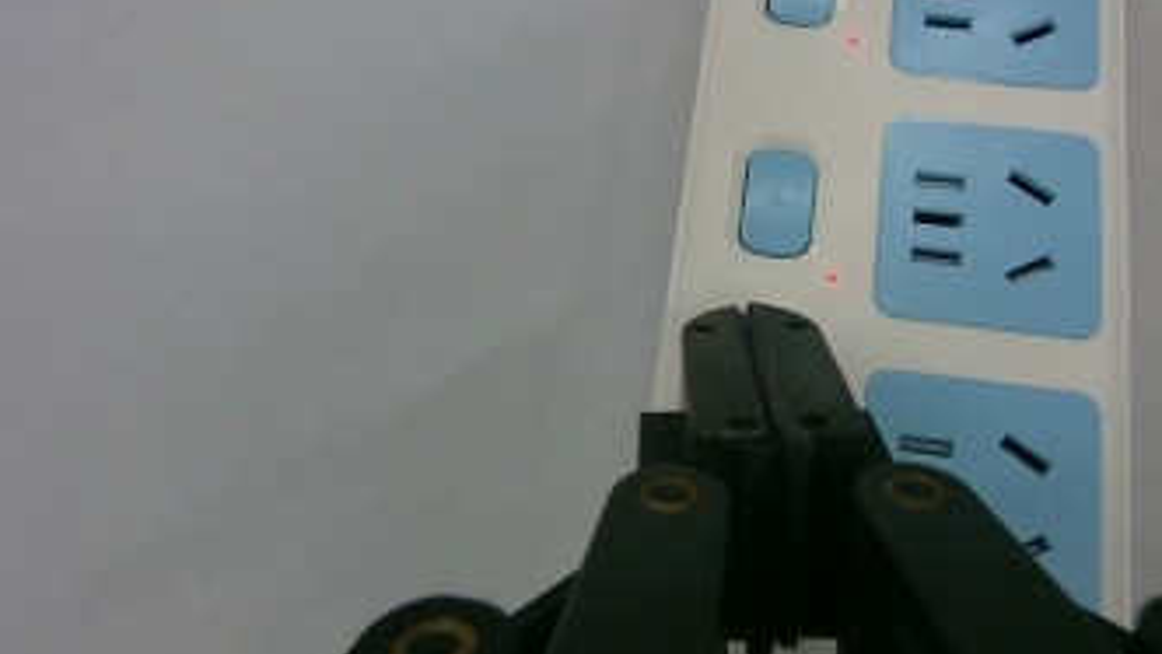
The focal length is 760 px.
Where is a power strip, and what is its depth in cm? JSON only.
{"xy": [908, 187], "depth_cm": 12.2}
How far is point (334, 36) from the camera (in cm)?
16.7
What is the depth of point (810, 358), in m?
0.089
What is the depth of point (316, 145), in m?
0.160
